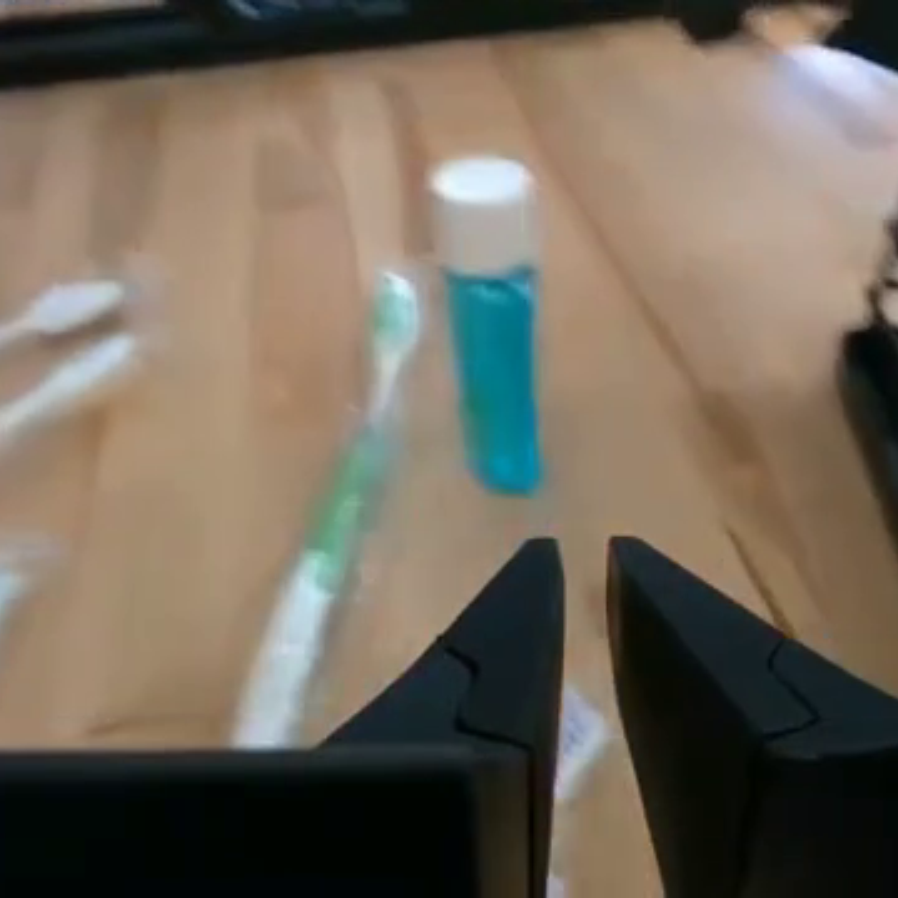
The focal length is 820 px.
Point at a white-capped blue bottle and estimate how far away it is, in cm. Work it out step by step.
Location: (482, 185)
Opposite edges: (453, 327), (536, 323)
Apparent size = sqrt((536 - 453)**2 + (327 - 323)**2) = 83 px
Actual size ~ 2.0 cm
Depth = focal length * actual size / apparent size = 820 * 2.0 / 83 = 19.8 cm
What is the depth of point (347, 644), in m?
0.197
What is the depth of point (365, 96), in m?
0.440
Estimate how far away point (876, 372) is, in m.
0.244
